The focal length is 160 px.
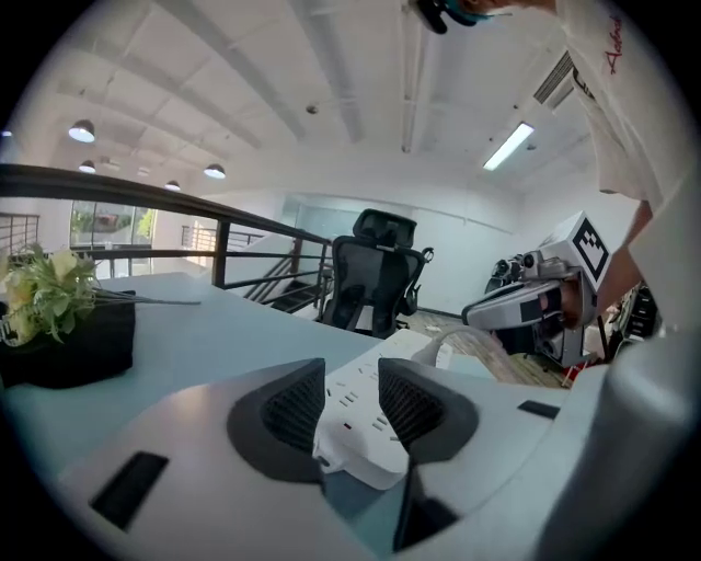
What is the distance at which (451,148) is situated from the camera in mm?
2604

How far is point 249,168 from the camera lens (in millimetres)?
3906

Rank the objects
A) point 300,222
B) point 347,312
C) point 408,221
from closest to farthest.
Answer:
point 408,221, point 347,312, point 300,222

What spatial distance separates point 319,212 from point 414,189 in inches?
131.56

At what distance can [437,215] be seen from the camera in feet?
10.531

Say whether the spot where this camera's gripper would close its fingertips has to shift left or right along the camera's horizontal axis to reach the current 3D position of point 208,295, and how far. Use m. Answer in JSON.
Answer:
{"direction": "left", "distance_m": 0.320}

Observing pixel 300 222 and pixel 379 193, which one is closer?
pixel 379 193

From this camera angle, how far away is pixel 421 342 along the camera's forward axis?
0.756ft

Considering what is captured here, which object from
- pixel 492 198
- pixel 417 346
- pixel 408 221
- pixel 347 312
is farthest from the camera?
pixel 492 198

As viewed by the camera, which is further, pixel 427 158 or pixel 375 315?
pixel 427 158

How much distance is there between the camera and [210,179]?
13.973 feet

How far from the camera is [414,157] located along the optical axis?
308.7 cm

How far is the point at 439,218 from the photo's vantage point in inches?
126.28

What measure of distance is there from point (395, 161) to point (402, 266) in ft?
11.327

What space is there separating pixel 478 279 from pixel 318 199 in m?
5.120

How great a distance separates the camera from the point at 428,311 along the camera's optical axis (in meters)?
3.478

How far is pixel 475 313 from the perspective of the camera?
140mm

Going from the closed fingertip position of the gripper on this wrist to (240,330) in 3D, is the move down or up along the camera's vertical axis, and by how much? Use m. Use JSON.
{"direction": "down", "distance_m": 0.026}

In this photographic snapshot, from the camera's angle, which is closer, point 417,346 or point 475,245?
point 417,346

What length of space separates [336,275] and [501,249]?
402.6cm

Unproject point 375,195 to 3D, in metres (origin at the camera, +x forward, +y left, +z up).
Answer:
(3.408, -0.473, 1.797)

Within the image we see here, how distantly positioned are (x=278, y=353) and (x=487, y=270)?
4.259 metres

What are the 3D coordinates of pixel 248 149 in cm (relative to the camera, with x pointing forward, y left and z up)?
(371.5, 316.0, 382.7)

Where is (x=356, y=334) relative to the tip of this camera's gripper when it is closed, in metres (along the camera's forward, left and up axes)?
(0.180, 0.003, -0.051)

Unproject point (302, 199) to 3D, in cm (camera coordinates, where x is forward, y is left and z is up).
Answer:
(526.3, 174.8, 266.2)

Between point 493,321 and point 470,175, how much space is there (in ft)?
14.295

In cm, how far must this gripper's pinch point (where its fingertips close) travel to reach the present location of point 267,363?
12.8
